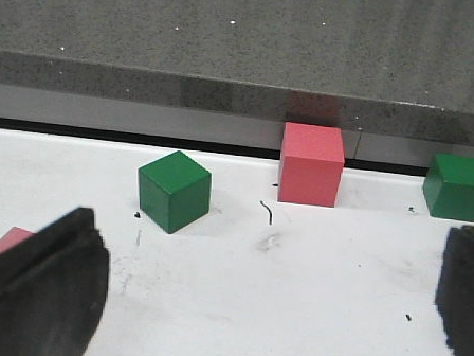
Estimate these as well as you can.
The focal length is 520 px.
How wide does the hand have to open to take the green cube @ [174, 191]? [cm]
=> 7.7 centimetres
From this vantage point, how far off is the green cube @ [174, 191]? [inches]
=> 17.9 inches
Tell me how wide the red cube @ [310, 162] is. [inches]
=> 2.4 inches
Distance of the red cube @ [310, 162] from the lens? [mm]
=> 503 millimetres
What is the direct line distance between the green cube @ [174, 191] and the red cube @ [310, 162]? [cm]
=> 13.3 centimetres
